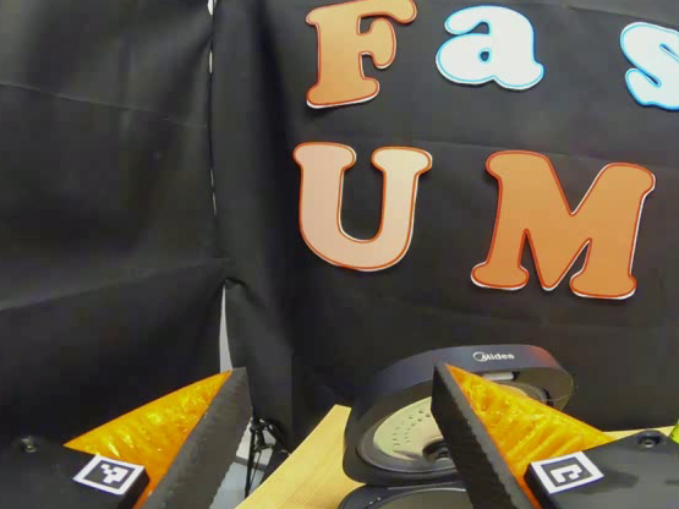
**please estimate depth for point (520, 32)
Round it. Write numbers in words.**
Sixty-six centimetres.

**please estimate depth for point (526, 441)
Round it. Write numbers in words.**
Ten centimetres.

**please estimate depth for point (132, 246)
Round it. Write numbers in words.**
Seventy-six centimetres.

**please estimate depth for point (63, 97)
Round it. Write numbers in words.**
Fifty-three centimetres.

